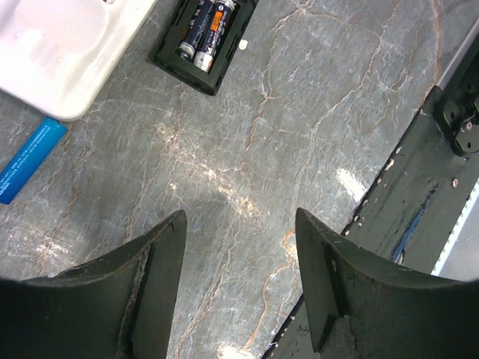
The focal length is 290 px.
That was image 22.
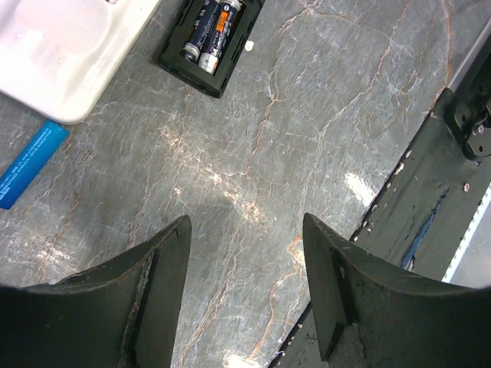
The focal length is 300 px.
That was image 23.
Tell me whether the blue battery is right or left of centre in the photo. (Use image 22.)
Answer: Left.
